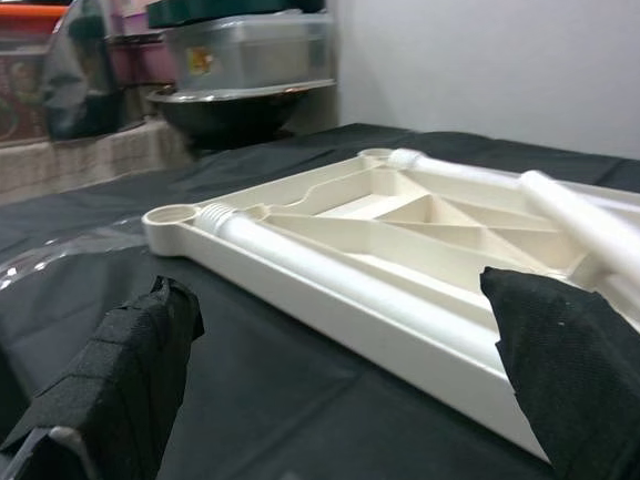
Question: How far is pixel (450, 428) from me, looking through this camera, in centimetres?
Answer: Roughly 24.8 centimetres.

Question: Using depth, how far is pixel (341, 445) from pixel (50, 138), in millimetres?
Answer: Roughly 1073 millimetres.

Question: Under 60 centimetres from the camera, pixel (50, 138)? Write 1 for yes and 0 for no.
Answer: 0

